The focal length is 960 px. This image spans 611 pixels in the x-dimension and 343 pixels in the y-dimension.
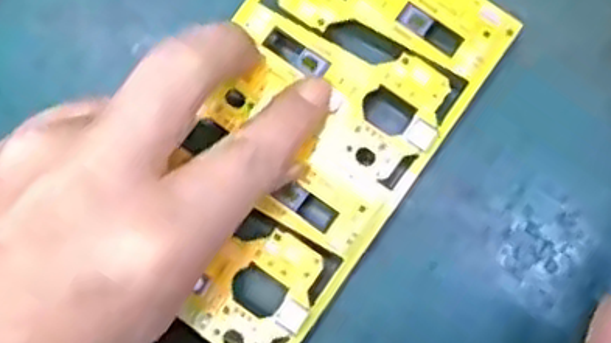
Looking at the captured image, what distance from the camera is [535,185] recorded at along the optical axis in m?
0.32

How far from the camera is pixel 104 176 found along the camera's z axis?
0.797ft

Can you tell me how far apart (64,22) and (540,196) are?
17.3 cm

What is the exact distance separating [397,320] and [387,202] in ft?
0.14

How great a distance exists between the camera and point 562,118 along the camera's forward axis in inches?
12.62

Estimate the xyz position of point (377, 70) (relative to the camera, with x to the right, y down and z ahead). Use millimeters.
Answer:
(23, -33, 311)

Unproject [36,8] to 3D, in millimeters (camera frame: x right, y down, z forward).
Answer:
(-93, -57, 338)

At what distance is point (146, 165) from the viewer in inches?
9.81

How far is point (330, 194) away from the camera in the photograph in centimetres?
30.7

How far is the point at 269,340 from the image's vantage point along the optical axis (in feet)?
1.00

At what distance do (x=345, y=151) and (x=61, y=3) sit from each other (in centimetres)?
11.4

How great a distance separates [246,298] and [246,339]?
0.041ft

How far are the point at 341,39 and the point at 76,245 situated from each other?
0.12 m

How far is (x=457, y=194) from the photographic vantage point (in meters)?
0.32

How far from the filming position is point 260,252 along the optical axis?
0.31 metres

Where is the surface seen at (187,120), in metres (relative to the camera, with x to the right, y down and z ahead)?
(-0.032, -0.014, 0.262)

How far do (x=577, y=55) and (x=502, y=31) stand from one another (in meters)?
0.03

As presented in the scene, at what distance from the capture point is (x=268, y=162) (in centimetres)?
27.6
